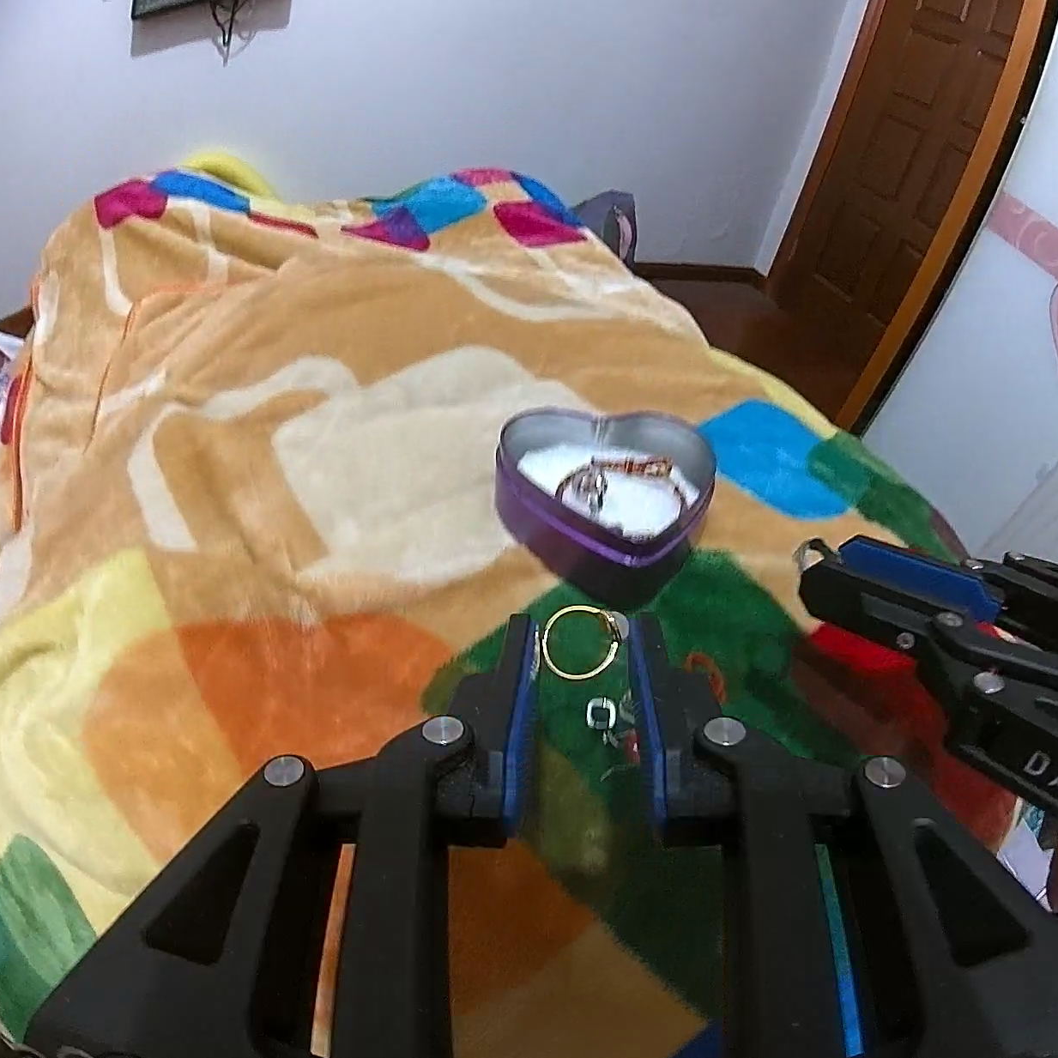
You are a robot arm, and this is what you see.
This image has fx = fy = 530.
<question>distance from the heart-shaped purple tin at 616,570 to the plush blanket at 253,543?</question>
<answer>approximately 157 millimeters</answer>
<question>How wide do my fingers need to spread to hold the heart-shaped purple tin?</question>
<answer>approximately 89 millimeters</answer>
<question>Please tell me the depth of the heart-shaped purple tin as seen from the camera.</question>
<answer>approximately 199 millimeters</answer>
